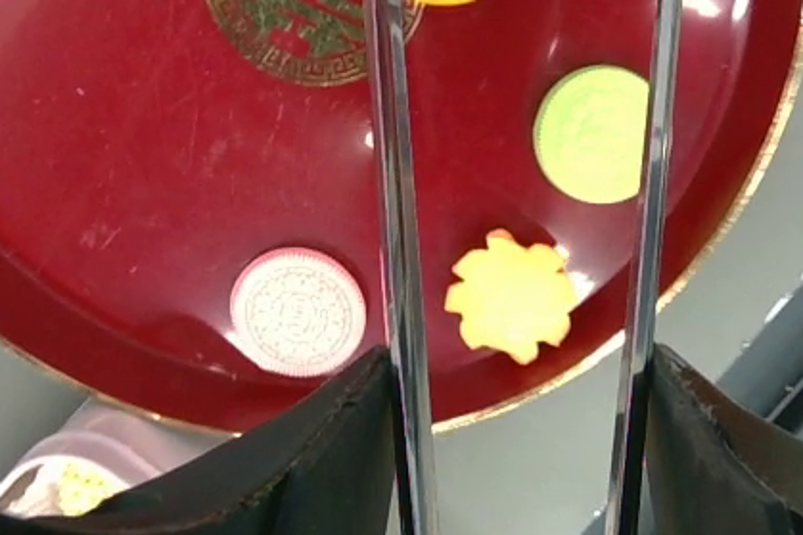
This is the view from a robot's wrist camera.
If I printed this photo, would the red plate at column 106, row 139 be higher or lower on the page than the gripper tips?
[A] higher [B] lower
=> A
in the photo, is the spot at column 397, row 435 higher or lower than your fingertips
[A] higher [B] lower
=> B
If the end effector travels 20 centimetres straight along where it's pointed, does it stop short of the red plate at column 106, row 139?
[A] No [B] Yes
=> A
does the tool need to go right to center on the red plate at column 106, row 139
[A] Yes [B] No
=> B
